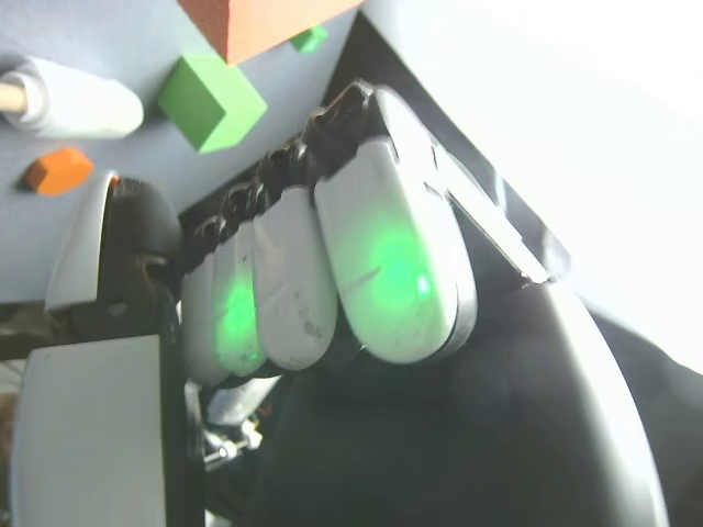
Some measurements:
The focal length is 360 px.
How far is the spot at pixel <55, 75> from me, looking through this camera?
24 centimetres
How far is the spot at pixel <44, 66> from me, looking through this camera?
23 centimetres
